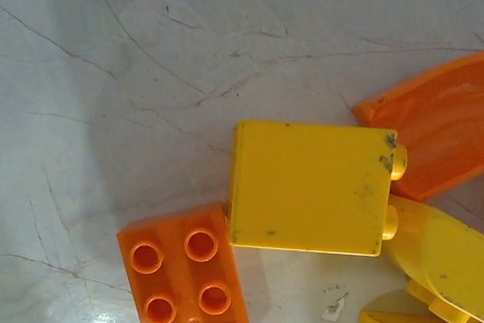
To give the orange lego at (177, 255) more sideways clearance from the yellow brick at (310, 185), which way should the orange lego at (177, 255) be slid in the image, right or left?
left
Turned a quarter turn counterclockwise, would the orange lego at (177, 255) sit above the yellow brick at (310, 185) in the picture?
no
